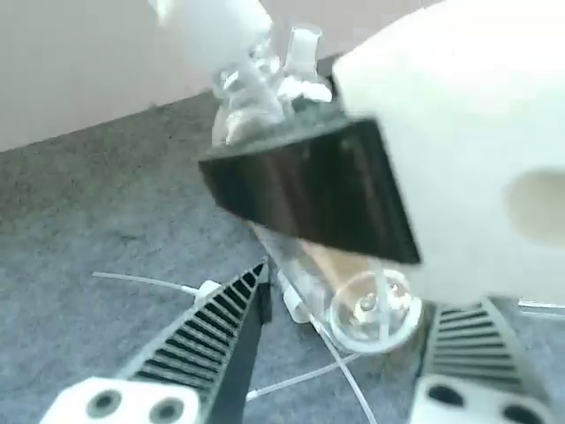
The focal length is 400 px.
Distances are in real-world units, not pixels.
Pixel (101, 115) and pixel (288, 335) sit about 14 inches from each other.
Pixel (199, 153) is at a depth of 16 inches.
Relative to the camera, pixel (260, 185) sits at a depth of 3 inches.
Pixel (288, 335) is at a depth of 10 inches.
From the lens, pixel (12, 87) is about 16 inches away.
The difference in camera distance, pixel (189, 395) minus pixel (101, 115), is -15 inches.
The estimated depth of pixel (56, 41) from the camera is 16 inches.
